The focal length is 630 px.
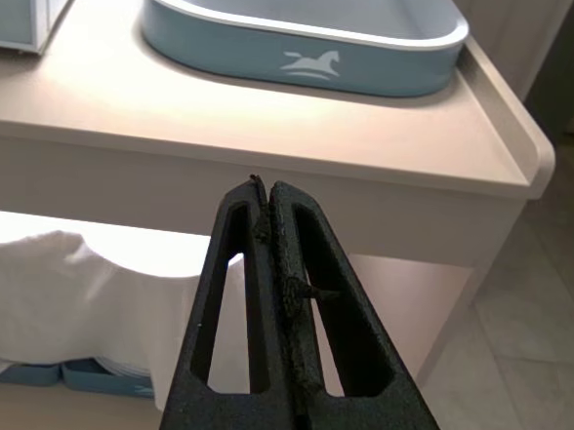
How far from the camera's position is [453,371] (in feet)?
5.240

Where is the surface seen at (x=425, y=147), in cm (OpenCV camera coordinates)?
(11.9, -5.9, 57.9)

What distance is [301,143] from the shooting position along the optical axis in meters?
0.543

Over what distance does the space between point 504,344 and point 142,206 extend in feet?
4.519

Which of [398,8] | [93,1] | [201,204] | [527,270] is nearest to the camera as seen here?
[201,204]

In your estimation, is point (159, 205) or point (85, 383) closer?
point (159, 205)

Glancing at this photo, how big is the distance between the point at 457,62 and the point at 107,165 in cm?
40.8

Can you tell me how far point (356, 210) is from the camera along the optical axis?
56.8 cm

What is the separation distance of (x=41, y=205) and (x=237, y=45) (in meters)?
0.232

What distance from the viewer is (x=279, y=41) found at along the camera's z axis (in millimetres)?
596

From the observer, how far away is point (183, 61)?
0.616 meters

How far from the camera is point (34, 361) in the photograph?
0.808m

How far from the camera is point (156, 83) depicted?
57.9cm

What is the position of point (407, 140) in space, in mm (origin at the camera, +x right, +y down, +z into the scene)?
(105, -65, 583)

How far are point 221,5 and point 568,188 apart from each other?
1854 mm

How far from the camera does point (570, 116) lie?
8.343ft

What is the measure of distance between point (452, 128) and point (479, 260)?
0.416 ft

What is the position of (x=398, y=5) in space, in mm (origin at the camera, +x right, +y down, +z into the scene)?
(140, -269, 848)

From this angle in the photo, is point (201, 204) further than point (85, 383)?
No

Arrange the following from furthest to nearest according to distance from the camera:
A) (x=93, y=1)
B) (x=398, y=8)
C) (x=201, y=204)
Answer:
(x=398, y=8), (x=93, y=1), (x=201, y=204)

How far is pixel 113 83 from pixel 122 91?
0.65 inches

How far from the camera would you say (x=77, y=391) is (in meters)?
0.855

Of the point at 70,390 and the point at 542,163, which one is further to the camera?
the point at 70,390
